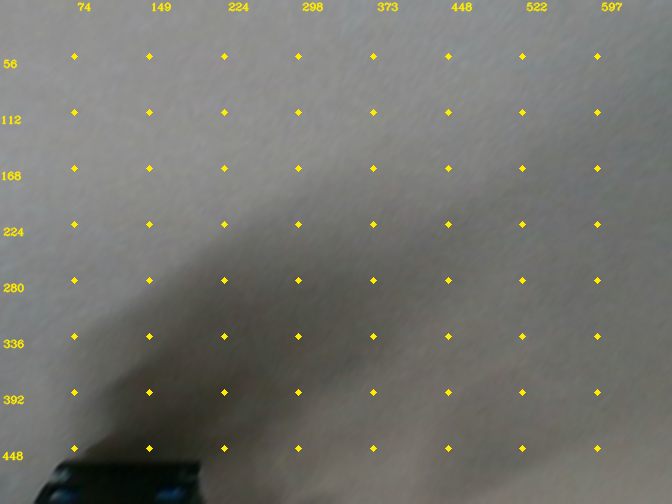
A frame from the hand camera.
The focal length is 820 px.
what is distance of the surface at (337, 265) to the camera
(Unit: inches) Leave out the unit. 6.6
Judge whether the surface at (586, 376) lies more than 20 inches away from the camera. No.
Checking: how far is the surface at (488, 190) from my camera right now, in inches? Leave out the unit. 6.6
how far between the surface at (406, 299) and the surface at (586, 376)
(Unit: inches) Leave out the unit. 1.6
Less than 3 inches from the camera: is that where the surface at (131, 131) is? No.
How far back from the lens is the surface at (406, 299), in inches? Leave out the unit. 6.7
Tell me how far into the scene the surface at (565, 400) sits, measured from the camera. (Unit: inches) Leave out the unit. 7.0
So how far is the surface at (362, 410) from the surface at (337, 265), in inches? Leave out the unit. 1.3
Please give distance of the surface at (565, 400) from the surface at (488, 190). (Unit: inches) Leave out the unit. 1.9
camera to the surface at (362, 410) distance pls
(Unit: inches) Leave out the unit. 6.9
